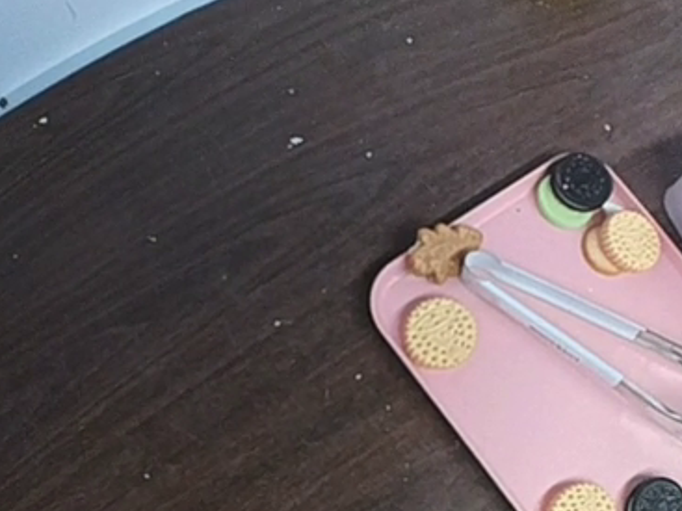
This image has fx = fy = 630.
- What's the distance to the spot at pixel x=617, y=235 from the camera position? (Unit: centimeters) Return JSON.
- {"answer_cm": 41.4}
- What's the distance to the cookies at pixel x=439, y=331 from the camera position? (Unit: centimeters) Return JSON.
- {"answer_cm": 39.3}
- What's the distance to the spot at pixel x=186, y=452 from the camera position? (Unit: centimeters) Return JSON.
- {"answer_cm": 37.2}
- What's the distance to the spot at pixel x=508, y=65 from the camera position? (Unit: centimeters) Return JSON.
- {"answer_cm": 50.2}
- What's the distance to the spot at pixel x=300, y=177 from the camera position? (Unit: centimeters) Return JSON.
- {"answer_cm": 45.3}
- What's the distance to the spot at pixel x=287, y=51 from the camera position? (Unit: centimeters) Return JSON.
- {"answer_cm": 50.3}
